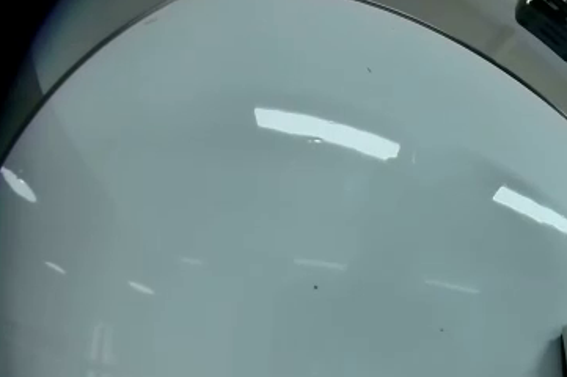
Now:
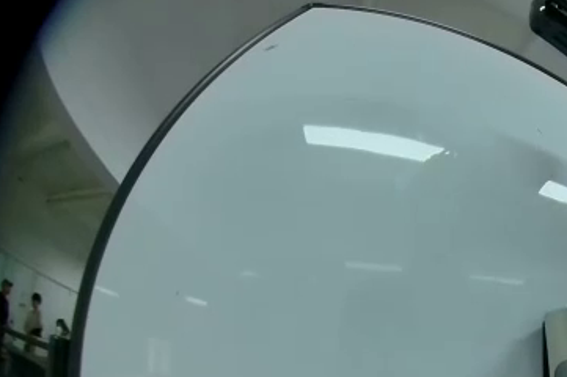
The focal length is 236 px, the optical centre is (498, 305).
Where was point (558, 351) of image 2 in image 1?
moved
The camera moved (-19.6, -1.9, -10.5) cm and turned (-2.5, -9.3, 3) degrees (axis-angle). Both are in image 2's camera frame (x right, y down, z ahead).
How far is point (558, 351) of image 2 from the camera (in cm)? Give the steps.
Match in image 1: it moved, so can't triangulate
Estimated depth ≈ 16.5 cm
